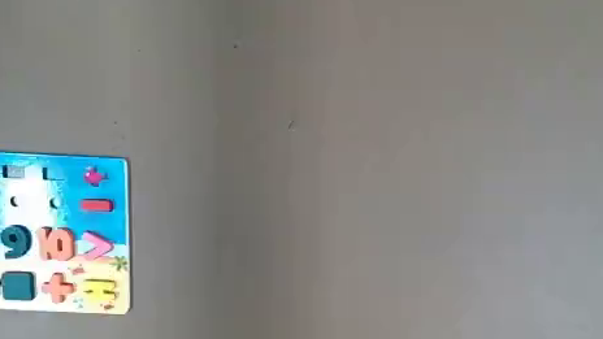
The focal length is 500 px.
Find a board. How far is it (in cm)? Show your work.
Position in the image: (27, 229)
Edges: (22, 310), (29, 153)
Size in the image = sqrt((29 - 22)^2 + (310 - 153)^2) = 157 px
Real size ≈ 18.0 cm
Distance from the camera = focal length * real size / size in the image = 500 * 18.0 / 157 = 57.3 cm
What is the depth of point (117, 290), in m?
0.574
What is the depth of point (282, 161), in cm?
55.3
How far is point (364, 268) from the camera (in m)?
0.568
